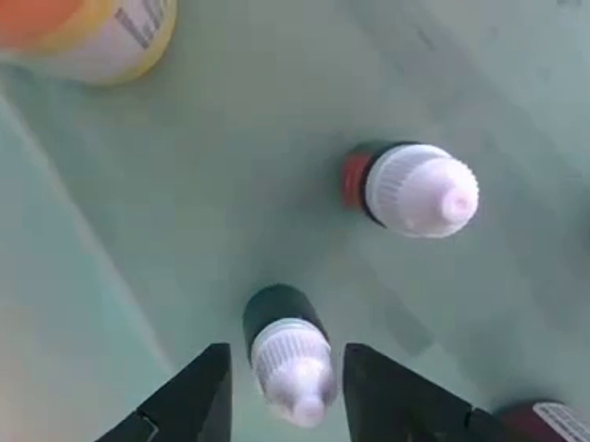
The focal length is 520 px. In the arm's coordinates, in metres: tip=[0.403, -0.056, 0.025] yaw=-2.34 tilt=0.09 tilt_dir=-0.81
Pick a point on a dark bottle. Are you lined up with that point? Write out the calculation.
Dark bottle: pixel (288, 353)
Where the gripper would land: (299, 372)
Gap right in the image ≈ -0.003 m
Gap up in the image ≈ 0.006 m
Image right, in the arm's axes = (cos(yaw), sin(yaw)) = (cos(-2.34), sin(-2.34)) = (-0.696, -0.718)
Image up, in the arm's axes = (-sin(yaw), cos(yaw)) = (0.718, -0.696)
Move = gap right × image right + gap up × image up = -0.003 × (-0.696, -0.718) + 0.006 × (0.718, -0.696) = (0.006, -0.002) m
Target = tip + move = (0.403, -0.056) + (0.006, -0.002) = (0.409, -0.058) m
Length of the move = √(0.006² + (-0.002)²) = 0.006 m
Lined up (within 0.02 m)? 0.006 < 0.02, so yes
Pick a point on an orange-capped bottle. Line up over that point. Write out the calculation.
Orange-capped bottle: pixel (61, 32)
Where the gripper would land: (299, 372)
Gap right in the image ≈ -0.034 m
Gap up in the image ≈ 0.060 m
Image right, in the arm's axes = (cos(yaw), sin(yaw)) = (cos(-2.34), sin(-2.34)) = (-0.696, -0.718)
Image up, in the arm's axes = (-sin(yaw), cos(yaw)) = (0.718, -0.696)
Move = gap right × image right + gap up × image up = -0.034 × (-0.696, -0.718) + 0.060 × (0.718, -0.696) = (0.067, -0.017) m
Target = tip + move = (0.403, -0.056) + (0.067, -0.017) = (0.470, -0.073) m
Length of the move = √(0.067² + (-0.017)²) = 0.069 m
Lined up already (within 0.02 m)? 0.069 ≥ 0.02, so no
